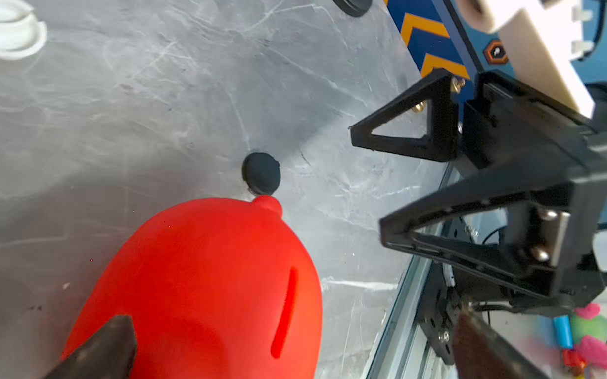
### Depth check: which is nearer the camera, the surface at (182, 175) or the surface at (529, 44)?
The surface at (529, 44) is nearer.

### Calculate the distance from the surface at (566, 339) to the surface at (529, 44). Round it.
~78 centimeters

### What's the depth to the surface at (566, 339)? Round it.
72 centimeters, roughly.

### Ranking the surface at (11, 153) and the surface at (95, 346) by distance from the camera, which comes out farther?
The surface at (11, 153), by depth.

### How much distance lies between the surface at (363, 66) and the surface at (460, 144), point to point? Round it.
About 23 centimeters, straight-line.

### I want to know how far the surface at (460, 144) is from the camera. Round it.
Depth: 25 centimeters.

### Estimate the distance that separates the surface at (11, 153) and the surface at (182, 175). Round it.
Best guess: 9 centimeters.

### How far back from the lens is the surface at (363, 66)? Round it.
That's 44 centimeters.

